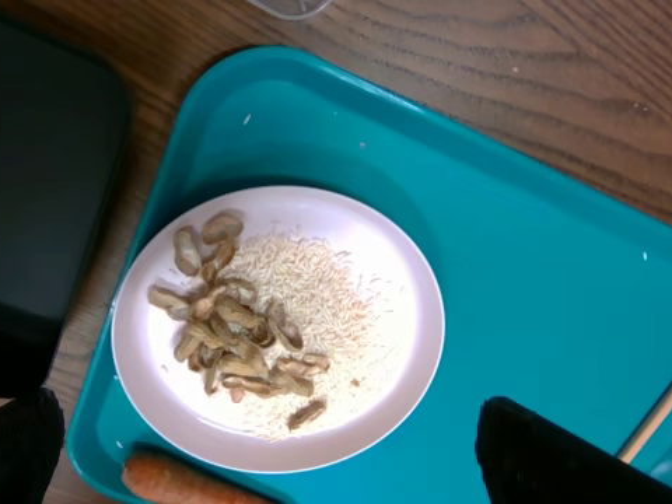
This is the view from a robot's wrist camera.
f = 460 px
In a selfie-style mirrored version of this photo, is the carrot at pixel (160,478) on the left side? no
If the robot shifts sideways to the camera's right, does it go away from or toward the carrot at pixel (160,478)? away from
